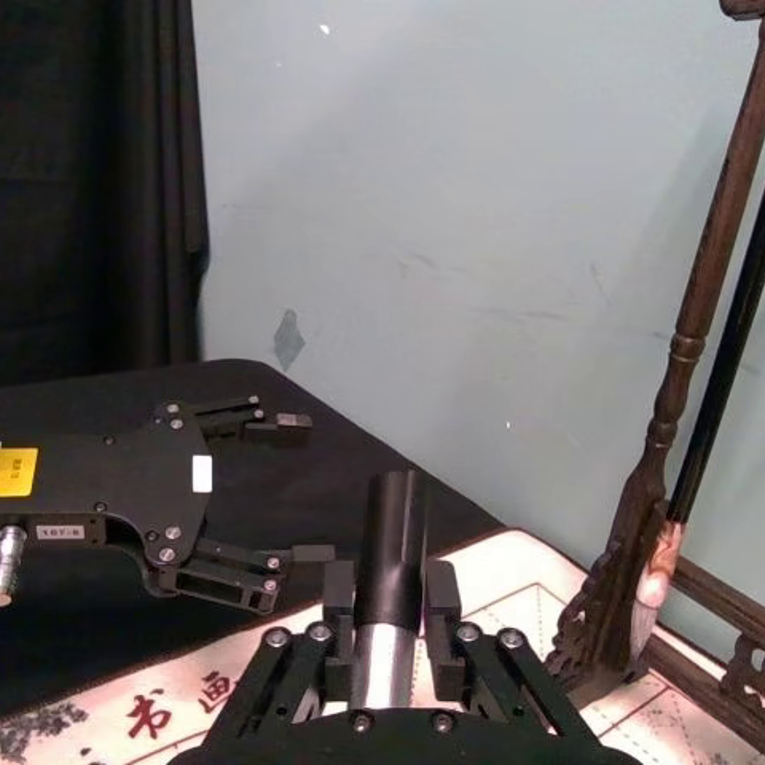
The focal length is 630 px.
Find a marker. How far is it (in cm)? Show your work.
Position in the image: (391, 550)
Edge pixels: (357, 587), (422, 591)
Size in the image = √((422 − 357)² + (591 − 587)²) = 65 px
True size ≈ 1.7 cm
Depth = focal length × true size ÷ size in the image = 630 × 1.7 ÷ 65 = 16.5 cm
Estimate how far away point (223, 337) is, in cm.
88.6
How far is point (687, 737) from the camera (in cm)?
32.0
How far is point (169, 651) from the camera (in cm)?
34.7
